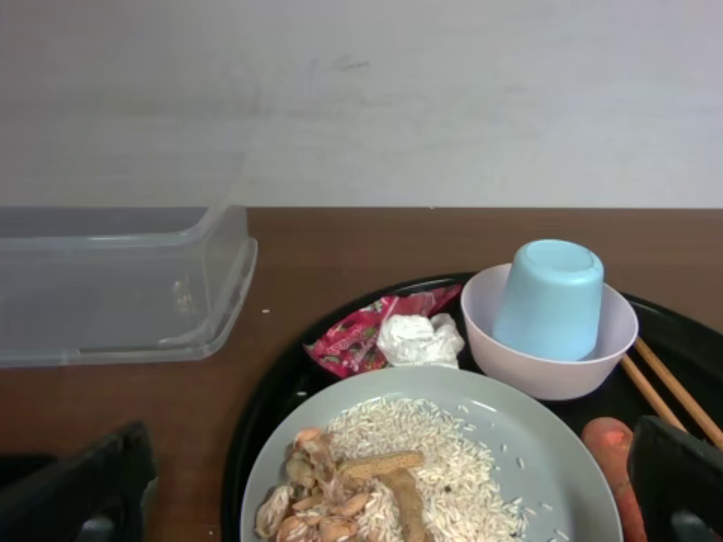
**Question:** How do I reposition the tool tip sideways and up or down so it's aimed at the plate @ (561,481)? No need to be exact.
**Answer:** In the wrist camera view, aligning the jaws with the plate @ (561,481) takes a move of 93 mm to the right and 154 mm down.

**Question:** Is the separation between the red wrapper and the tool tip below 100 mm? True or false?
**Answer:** false

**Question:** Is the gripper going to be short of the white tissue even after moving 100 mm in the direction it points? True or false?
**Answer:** true

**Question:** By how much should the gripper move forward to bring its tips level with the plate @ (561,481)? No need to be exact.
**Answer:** The approach depth from the fingertips to the plate @ (561,481) is about 124 mm.

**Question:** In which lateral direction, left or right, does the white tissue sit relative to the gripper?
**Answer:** The white tissue is positioned to the gripper's right.

